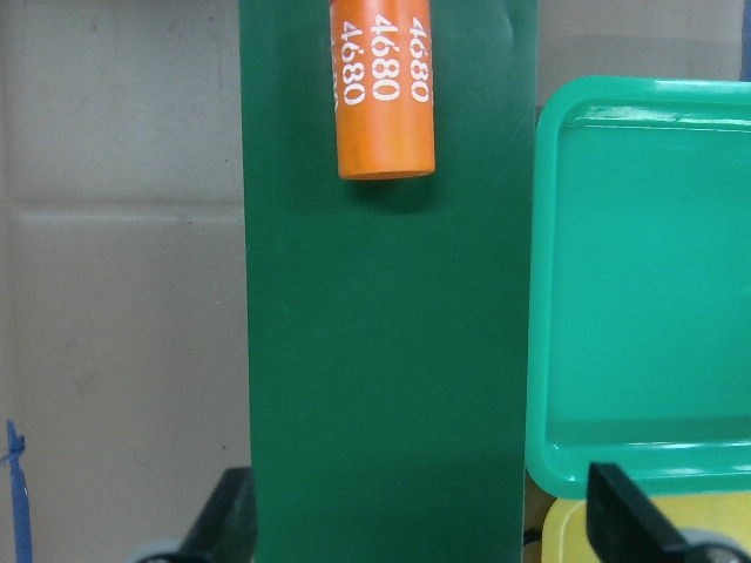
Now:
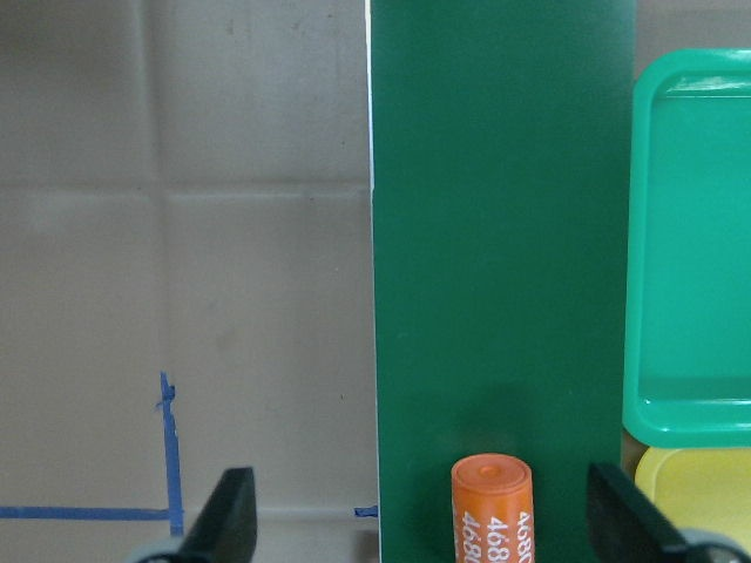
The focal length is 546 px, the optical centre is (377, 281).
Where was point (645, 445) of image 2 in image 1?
[553, 496]
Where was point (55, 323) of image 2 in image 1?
out of view
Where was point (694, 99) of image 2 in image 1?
[603, 129]
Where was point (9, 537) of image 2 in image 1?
out of view
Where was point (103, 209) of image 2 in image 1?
out of view
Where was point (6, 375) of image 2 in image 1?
out of view
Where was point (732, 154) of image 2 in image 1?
[642, 188]
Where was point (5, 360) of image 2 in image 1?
out of view
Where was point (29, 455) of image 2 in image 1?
out of view
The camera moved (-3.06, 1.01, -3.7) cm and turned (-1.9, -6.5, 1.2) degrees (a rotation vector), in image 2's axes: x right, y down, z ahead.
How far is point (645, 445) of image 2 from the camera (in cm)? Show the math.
Match in image 1: (553, 496)
Lens distortion: small
With the camera's turn undone = (553, 496) rotated by (1.9, 6.5, -1.2) degrees = (626, 480)
Shift in y = 480 − 445 = 35 px
Pixels from centre = 480 − 281 = 199 px
Depth = (focal length × move down − pixels from centre × move ahead) ÷ shift = (546 × 1.01 − 199 × (-3.7)) ÷ 35 = (551.46 − (-736.3)) ÷ 35 = 1287.76 ÷ 35 = 36.8 cm
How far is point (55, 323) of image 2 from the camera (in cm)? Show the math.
Match in image 1: out of view, so can't triangulate
Depth ≈ 37.7 cm
